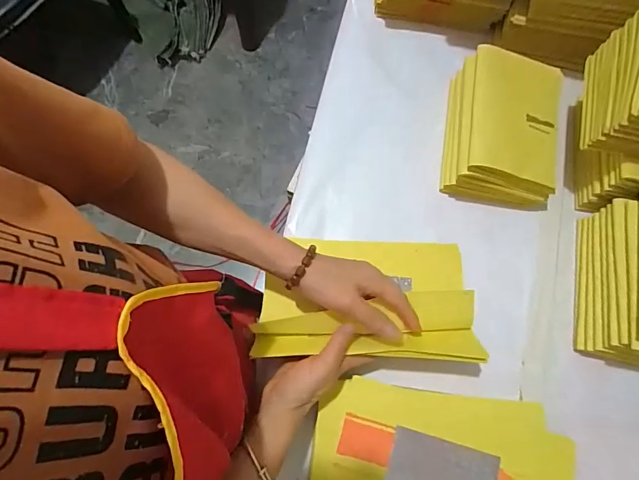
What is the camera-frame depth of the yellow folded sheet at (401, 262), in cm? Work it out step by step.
Edges: (249, 353), (488, 358)
Actual span across the line of sight ≈ 25.5 cm
Span in the image = √((488 - 249)² + (358 - 353)²) = 239 px
Focal length ≈ 390 px
Depth = focal length · actual span / span in the image = 390 · 25.5 / 239 = 41.6 cm
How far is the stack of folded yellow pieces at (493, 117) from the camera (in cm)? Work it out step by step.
Edges: (496, 46), (497, 205)
Actual span across the line of sight ≈ 19.2 cm
Span in the image = √((497 - 496)² + (205 - 46)²) = 159 px
Depth = focal length · actual span / span in the image = 390 · 19.2 / 159 = 47.1 cm
